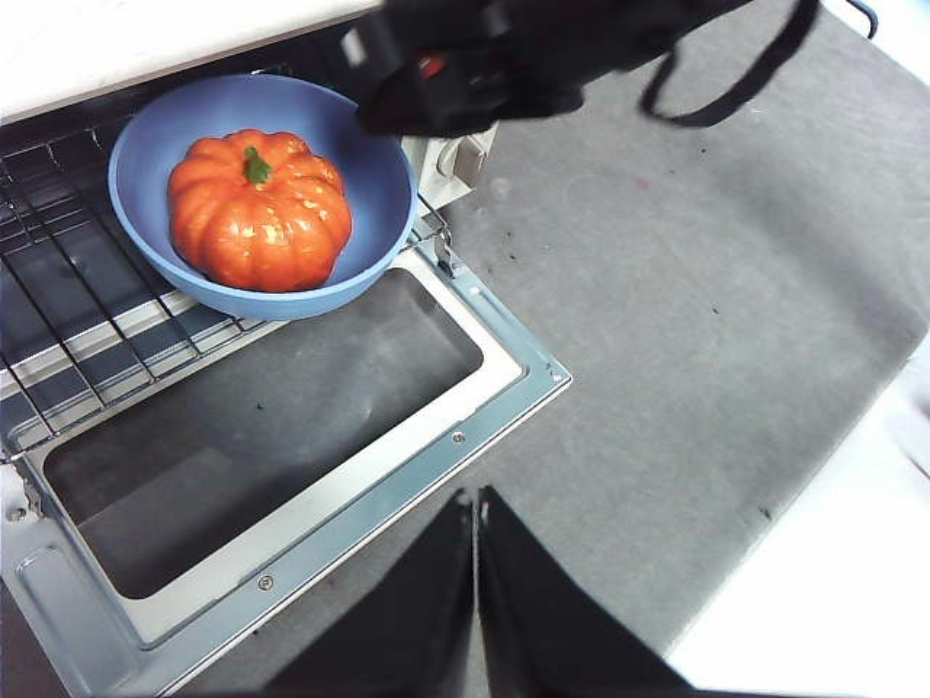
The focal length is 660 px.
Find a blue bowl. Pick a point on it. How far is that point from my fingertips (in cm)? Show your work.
Where the fingertips would meet: pixel (481, 508), depth: about 12.3 cm
Blue bowl: pixel (266, 102), depth: about 34.3 cm
Ahead = object depth - fingertip depth = 34.3 - 12.3 = 22.0 cm
Right of the fingertips: about -10.9 cm
Down from the fingertips: about -15.8 cm
Distance = sqrt(ahead^2 + right^2 + down^2) = sqrt(22.0^2 + (-10.9)^2 + (-15.8)^2) = 29.2 cm
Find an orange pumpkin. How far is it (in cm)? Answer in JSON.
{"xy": [259, 210], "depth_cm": 29.4}
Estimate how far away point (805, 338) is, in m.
0.523
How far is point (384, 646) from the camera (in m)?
0.072
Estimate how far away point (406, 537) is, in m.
0.372
